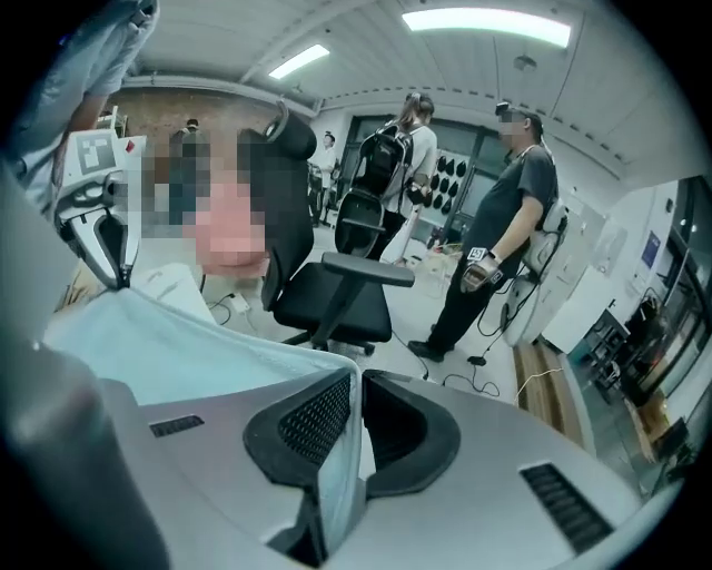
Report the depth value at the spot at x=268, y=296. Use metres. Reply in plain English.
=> From the lens, the spot at x=268, y=296 is about 0.55 meters away.
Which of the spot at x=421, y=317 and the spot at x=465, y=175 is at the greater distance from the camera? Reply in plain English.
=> Seen from the camera, of the spot at x=421, y=317 and the spot at x=465, y=175 the further one is the spot at x=465, y=175.
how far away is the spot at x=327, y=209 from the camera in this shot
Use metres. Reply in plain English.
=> From the lens, the spot at x=327, y=209 is about 3.43 meters away.
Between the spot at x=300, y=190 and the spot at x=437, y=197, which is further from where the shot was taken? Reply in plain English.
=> Of the spot at x=437, y=197 and the spot at x=300, y=190, the camera is farther from the spot at x=437, y=197.
